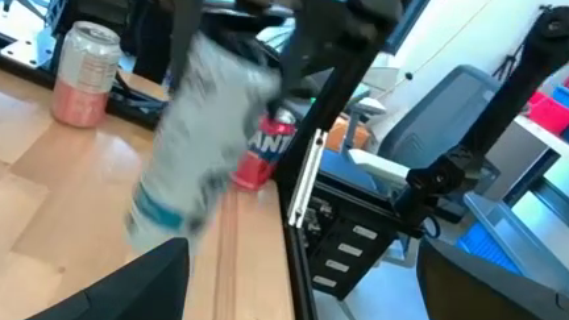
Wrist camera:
(1) The spot at pixel (266, 237) or the spot at pixel (379, 154), which one's closer? Tell me briefly.
Solution: The spot at pixel (266, 237), I think.
(2) If I'm looking through this camera, how far away is the spot at pixel (538, 316)? Round it. Tell me briefly.
Solution: Around 7 centimetres.
(3) Could you figure out which of the spot at pixel (141, 283) and the spot at pixel (412, 41) is farther away? Answer in a sentence.
Solution: The more distant is the spot at pixel (412, 41).
